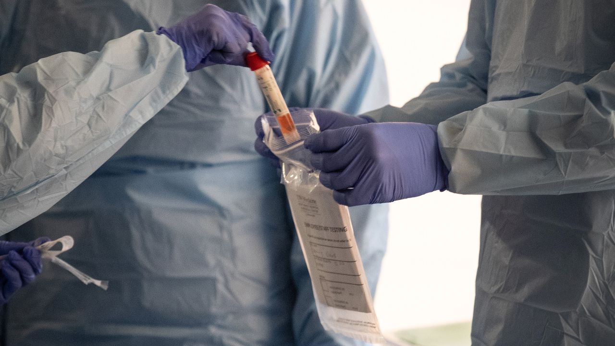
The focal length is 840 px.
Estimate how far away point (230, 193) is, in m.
1.117
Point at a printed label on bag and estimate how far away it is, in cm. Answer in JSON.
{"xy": [329, 251], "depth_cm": 85.3}
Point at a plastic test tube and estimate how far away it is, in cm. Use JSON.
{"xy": [272, 96], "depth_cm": 88.8}
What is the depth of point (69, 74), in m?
0.830
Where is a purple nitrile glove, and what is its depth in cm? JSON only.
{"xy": [378, 162], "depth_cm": 79.2}
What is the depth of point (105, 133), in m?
0.838
